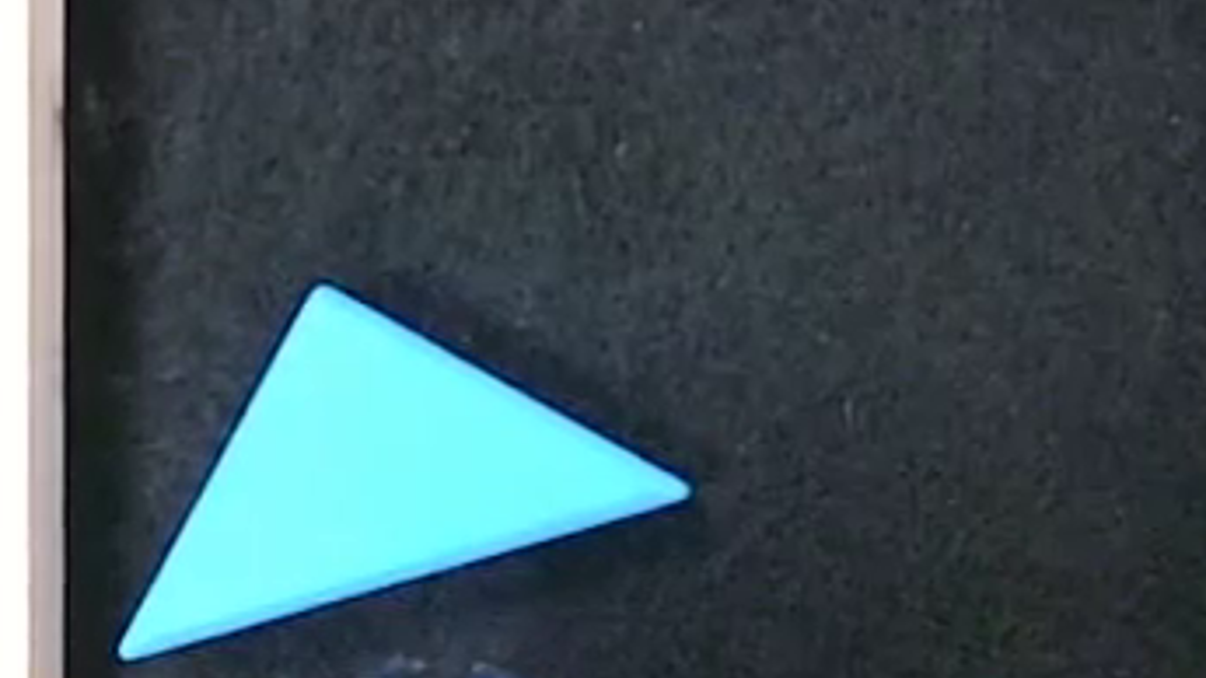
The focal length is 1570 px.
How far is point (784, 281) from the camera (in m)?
0.13
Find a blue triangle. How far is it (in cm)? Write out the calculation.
Position in the image: (386, 459)
Edges: (321, 286), (406, 578)
Span in the image = sqrt((406 - 321)**2 + (578 - 286)**2) = 304 px
True span ~ 2.4 cm
Distance = focal length * true span / span in the image = 1570 * 2.4 / 304 = 12.4 cm
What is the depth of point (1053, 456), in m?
0.14
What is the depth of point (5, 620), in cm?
13.1
